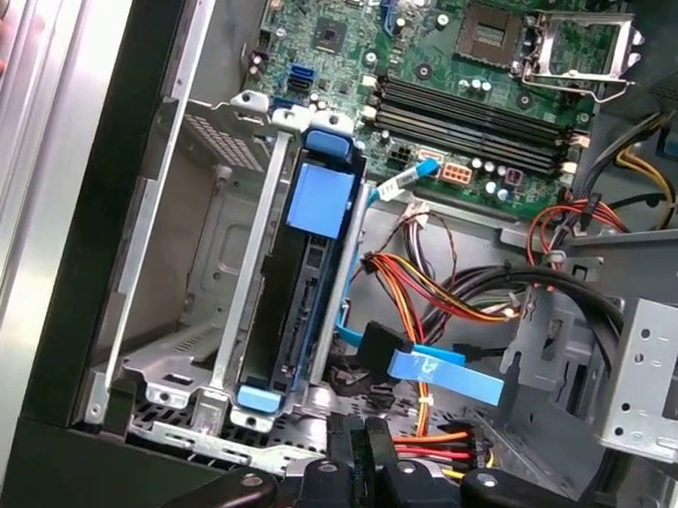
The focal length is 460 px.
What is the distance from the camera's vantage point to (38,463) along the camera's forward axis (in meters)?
0.165

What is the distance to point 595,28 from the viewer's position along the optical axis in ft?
1.090

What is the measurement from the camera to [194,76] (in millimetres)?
177

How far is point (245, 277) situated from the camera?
0.187 meters

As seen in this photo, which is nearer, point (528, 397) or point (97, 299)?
point (97, 299)

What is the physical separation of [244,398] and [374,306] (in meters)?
0.174

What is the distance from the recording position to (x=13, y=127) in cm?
33.5

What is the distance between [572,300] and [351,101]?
0.199 meters

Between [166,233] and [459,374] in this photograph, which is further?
[166,233]

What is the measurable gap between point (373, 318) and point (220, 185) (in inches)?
5.92

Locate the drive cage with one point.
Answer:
[235, 266]

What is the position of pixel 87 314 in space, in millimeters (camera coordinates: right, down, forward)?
(-93, 22, 165)

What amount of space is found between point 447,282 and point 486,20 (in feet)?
0.630

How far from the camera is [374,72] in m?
0.329

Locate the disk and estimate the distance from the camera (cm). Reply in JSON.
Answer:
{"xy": [311, 279], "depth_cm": 19.0}

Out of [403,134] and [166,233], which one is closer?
[166,233]

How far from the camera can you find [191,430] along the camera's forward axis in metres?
0.172

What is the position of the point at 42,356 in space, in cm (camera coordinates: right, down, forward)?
(-10.9, 3.8, 16.4)

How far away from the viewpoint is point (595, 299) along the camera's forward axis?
243 millimetres
